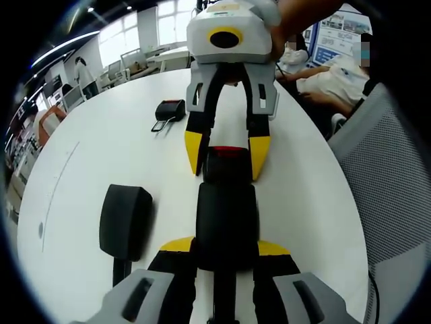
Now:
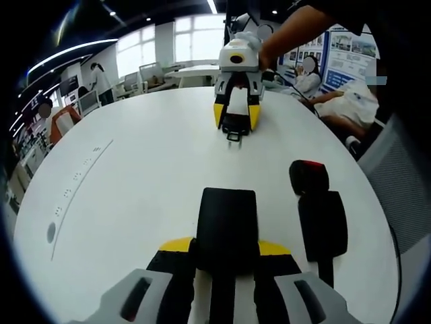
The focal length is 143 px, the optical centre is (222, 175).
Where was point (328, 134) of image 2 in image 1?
[293, 107]
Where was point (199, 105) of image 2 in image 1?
[155, 91]
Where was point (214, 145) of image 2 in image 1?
[148, 132]
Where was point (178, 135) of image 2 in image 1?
[124, 126]
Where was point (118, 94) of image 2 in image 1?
[102, 85]
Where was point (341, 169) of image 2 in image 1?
[296, 146]
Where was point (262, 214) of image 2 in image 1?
[165, 200]
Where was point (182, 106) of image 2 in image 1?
[140, 94]
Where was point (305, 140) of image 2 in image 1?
hidden
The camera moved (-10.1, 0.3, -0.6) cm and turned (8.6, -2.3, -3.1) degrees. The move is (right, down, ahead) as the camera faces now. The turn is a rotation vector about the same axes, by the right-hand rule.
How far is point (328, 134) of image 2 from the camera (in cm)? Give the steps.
Same point in image 1: (293, 107)
Lens distortion: too large to triangulate
Estimated depth ≈ 29.9 cm
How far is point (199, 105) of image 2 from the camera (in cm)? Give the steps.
Same point in image 1: (155, 91)
Lens distortion: too large to triangulate
Estimated depth ≈ 37.6 cm
